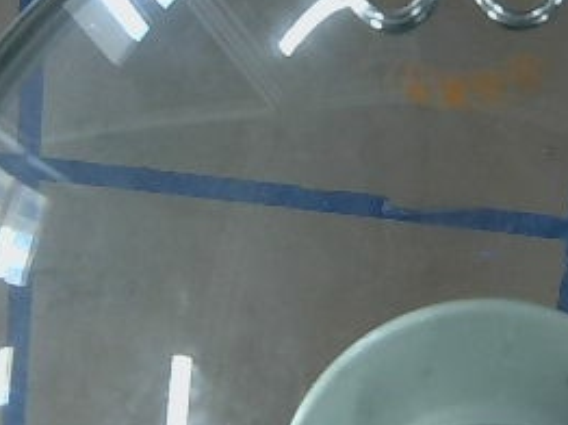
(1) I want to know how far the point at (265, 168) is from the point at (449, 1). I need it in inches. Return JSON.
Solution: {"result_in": 6.0}
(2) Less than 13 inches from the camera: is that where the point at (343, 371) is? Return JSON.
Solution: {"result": true}
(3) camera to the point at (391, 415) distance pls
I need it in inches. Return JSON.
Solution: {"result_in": 6.1}
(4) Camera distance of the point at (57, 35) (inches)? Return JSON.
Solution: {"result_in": 8.1}
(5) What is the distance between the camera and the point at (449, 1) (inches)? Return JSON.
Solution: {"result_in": 9.3}
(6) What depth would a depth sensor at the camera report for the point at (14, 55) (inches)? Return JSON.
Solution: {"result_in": 8.1}
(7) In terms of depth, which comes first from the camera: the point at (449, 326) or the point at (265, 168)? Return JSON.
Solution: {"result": "point at (449, 326)"}
